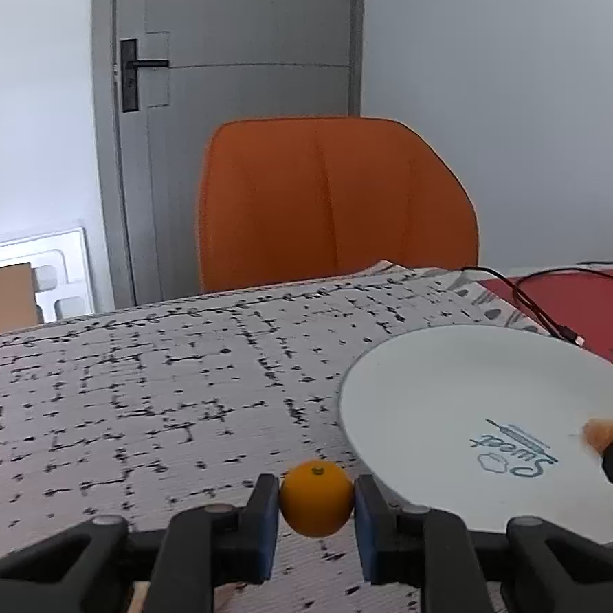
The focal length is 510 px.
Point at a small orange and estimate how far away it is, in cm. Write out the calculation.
Pixel: (315, 494)
Edges: (316, 460), (316, 537)
Size in pixels = 537 - 460 = 77 px
Real size ≈ 2.1 cm
Distance from the camera = focal length · real size / size in pixels = 510 · 2.1 / 77 = 13.9 cm
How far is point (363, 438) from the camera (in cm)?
25.7
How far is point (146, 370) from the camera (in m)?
0.364
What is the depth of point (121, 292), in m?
1.609
